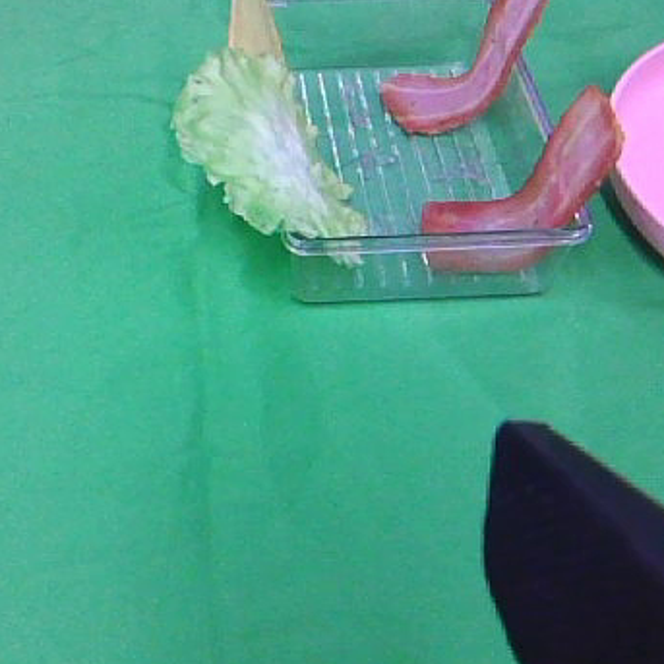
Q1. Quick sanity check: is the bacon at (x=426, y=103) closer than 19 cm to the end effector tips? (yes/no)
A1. No

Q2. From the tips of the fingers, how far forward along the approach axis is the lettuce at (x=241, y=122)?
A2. The lettuce at (x=241, y=122): 32.6 cm.

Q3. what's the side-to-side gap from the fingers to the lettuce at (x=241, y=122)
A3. Probably 1.9 cm right.

